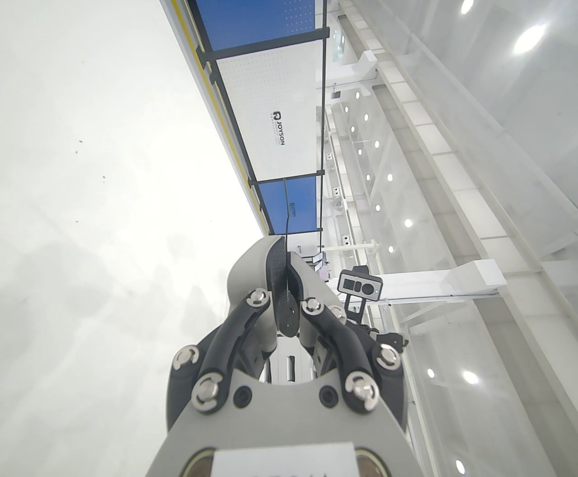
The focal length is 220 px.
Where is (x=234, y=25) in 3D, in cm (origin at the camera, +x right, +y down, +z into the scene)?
(-39.0, -170.7, 150.2)

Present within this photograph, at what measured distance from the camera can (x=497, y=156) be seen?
3.159 meters

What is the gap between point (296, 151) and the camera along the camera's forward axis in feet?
7.393

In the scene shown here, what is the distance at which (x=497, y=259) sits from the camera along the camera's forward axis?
125.63 inches

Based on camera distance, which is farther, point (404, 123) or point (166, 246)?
point (404, 123)

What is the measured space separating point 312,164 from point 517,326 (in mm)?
3801

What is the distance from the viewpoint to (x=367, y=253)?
18.379 ft

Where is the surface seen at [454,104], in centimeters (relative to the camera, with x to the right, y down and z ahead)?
(309.1, -269.1, 363.0)

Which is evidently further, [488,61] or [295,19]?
[488,61]

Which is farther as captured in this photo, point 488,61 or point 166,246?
point 488,61

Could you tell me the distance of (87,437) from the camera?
0.145 metres

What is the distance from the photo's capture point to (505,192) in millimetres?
3156

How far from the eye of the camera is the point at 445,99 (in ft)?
12.440

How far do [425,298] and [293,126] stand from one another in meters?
3.448

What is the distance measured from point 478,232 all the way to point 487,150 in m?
1.368

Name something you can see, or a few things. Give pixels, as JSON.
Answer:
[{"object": "thin black zip tie", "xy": [287, 224]}]

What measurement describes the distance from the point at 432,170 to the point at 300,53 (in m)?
3.989

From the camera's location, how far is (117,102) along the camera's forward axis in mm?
203
